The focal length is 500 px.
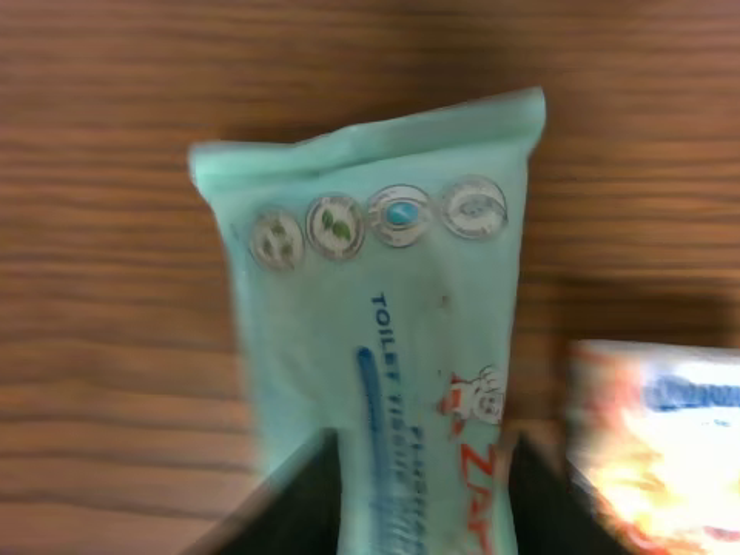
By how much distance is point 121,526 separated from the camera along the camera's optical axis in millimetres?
137

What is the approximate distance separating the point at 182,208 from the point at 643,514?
0.444 ft

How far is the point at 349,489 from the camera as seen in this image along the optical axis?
104 millimetres

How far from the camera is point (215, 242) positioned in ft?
0.452

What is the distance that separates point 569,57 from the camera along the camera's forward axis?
0.458 feet

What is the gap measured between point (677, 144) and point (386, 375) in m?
0.114

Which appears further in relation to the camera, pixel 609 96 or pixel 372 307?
pixel 609 96

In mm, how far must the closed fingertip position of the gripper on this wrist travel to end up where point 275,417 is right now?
34

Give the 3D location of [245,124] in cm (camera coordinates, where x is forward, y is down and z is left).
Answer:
(13.7, -4.1, 3.3)

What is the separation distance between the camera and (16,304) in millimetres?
137

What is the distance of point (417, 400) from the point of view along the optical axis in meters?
0.100

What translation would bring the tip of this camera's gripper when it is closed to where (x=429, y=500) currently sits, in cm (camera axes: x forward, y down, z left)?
(0.5, 1.1, -0.3)

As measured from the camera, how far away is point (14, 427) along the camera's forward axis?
0.449 ft

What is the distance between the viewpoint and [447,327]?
10.1 centimetres

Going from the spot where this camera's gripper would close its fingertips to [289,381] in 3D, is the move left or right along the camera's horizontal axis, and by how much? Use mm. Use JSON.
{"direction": "left", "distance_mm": 26}

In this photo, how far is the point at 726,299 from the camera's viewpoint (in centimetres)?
14.0

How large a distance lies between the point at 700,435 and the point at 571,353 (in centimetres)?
3.9

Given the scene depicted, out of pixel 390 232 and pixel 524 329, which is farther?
pixel 524 329

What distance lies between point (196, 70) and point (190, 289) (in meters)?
0.058

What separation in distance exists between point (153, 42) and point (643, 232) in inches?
5.74

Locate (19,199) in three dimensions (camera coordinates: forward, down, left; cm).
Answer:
(13.7, -2.0, 8.9)

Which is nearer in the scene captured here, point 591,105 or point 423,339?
point 423,339

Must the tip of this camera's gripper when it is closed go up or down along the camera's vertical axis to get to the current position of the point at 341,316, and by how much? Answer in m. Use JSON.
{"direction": "up", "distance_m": 0.026}

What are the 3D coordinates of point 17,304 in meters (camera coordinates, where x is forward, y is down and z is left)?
(0.137, 0.007, 0.089)

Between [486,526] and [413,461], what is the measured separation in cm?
2.0
